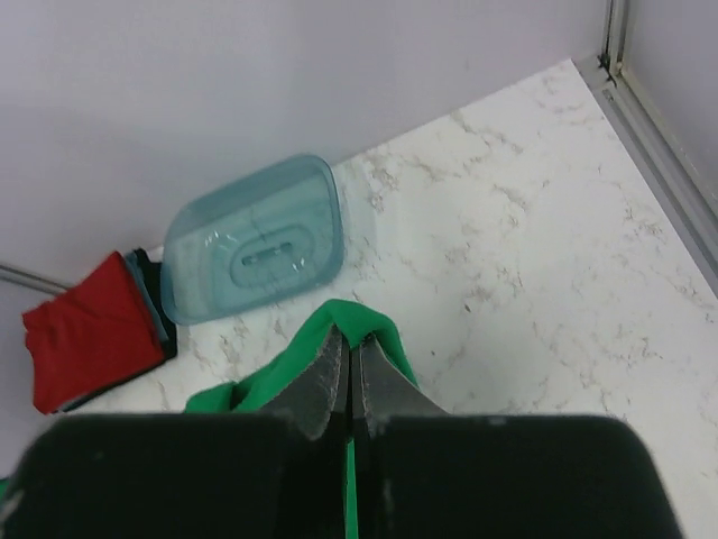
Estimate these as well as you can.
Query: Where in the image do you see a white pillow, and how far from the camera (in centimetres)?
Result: I don't see any white pillow in this image.
